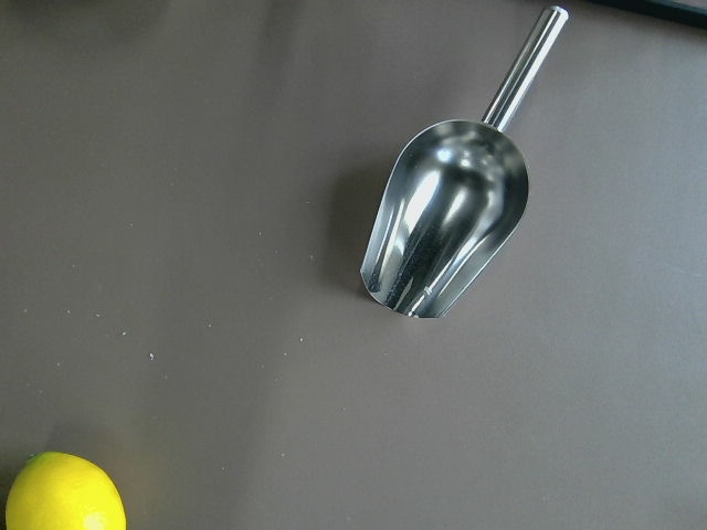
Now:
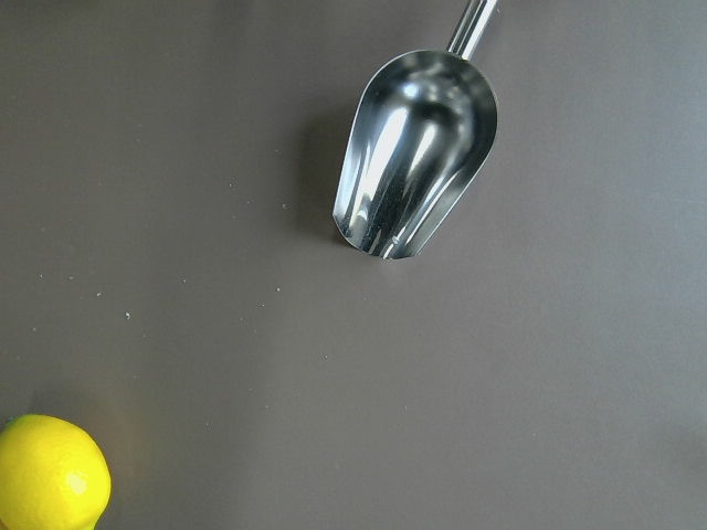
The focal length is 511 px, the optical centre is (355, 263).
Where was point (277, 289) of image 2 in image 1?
[301, 339]
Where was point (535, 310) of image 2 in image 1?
[552, 375]
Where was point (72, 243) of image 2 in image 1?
[101, 281]
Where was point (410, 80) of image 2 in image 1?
[444, 145]
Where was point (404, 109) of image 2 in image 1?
[437, 172]
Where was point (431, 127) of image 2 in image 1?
[462, 191]
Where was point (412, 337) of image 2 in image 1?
[431, 394]
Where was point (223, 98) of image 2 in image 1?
[259, 148]
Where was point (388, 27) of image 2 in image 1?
[424, 87]
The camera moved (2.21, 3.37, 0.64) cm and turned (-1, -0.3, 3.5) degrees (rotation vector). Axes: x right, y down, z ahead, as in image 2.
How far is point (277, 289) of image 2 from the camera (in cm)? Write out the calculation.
Same point in image 1: (301, 339)
Lens distortion: small
Without the rotation = (301, 339) rotated by (1, 0.3, -3.5) degrees = (308, 333)
Parallax in y = 333 - 289 = 44 px
Pixels from centre = 333 - 263 = 70 px
Depth = (focal length * move down - pixels from centre * move ahead) / parallax = (511 * 3.37 - 70 * 0.64) / 44 = (1722.07 - 44.8) / 44 = 1677.27 / 44 = 38.1 cm
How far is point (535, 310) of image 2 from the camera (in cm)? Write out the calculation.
Same point in image 1: (552, 375)
Lens distortion: small
Without the rotation = (552, 375) rotated by (1, 0.3, -3.5) degrees = (561, 354)
Parallax in y = 354 - 310 = 44 px
Pixels from centre = 354 - 263 = 91 px
Depth = (focal length * move down - pixels from centre * move ahead) / parallax = (511 * 3.37 - 91 * 0.64) / 44 = (1722.07 - 58.24) / 44 = 1663.83 / 44 = 37.8 cm
